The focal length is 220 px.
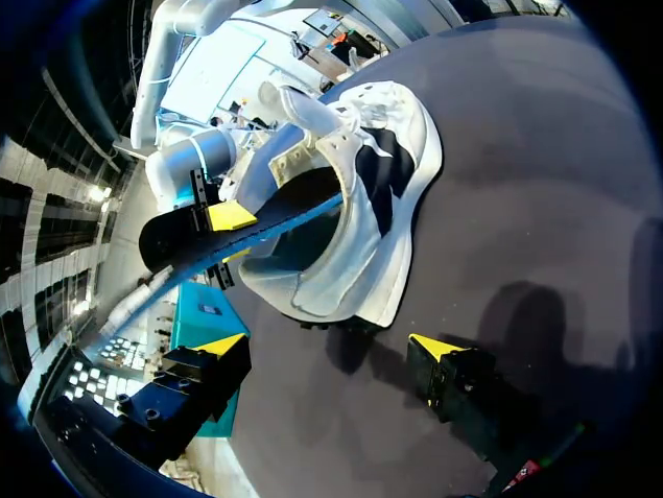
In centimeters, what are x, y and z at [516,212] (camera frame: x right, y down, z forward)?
(13.9, -2.9, 12.1)

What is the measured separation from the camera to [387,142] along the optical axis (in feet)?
0.551

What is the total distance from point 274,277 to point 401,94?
216 millimetres

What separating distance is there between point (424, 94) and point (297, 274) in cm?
28.9

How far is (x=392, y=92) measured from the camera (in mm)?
185

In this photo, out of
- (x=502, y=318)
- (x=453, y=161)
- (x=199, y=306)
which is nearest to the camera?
(x=502, y=318)

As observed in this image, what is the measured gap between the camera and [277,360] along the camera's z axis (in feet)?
0.944

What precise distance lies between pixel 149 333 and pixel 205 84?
6590 mm

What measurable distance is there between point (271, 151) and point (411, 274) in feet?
2.260

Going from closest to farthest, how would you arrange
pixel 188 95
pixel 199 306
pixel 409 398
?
1. pixel 409 398
2. pixel 199 306
3. pixel 188 95

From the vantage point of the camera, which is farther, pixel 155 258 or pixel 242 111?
pixel 242 111

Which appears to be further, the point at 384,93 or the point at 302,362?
the point at 302,362

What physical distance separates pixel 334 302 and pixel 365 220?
0.060 metres

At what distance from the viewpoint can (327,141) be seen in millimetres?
134

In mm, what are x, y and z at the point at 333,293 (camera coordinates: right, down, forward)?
(1, 30, 147)

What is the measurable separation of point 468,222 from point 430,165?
0.063m

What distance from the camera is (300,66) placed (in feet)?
9.166

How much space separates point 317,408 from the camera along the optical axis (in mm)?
201

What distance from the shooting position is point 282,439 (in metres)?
0.221

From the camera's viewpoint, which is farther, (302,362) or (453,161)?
(302,362)

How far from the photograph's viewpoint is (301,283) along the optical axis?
13.7 centimetres

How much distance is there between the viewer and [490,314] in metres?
0.119

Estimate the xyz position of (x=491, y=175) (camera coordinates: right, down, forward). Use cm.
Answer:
(13.5, -6.3, 14.4)
